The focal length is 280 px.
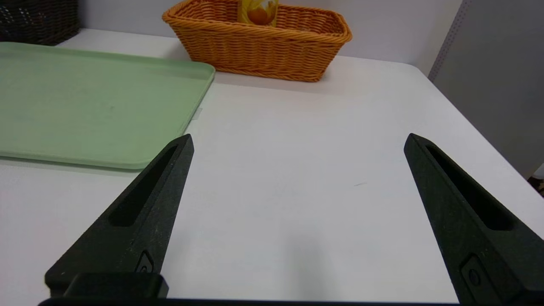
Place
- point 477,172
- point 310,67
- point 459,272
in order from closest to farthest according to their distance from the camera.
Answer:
point 459,272, point 477,172, point 310,67

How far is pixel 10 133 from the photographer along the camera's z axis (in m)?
0.295

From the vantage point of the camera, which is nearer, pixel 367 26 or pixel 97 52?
pixel 97 52

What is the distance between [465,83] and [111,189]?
81.3 centimetres

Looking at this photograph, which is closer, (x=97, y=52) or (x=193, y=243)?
(x=193, y=243)

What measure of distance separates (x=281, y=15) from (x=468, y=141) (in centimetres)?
39.9

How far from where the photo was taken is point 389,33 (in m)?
0.571

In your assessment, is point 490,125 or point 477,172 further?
point 490,125

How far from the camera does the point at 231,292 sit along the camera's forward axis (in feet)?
0.624

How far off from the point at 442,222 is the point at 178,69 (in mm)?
461

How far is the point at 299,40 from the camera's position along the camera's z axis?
0.404 metres

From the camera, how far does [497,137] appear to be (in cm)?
75.1

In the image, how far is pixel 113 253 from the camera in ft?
0.210

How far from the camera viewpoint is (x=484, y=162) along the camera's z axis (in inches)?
13.39

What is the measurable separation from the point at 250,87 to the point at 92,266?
1.313 feet

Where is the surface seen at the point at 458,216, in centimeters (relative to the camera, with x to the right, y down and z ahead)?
(5.5, 1.8, 8.1)

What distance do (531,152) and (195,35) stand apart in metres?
0.910

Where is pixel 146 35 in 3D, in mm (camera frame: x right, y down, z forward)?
(-280, -262, 600)

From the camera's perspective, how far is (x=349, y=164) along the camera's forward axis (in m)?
0.311

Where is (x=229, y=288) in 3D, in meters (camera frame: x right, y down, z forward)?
(-0.031, 0.093, 0.192)

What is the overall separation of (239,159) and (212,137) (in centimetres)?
5.2

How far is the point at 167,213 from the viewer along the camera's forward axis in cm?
9.0

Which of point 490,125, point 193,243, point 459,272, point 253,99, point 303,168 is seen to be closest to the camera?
point 459,272
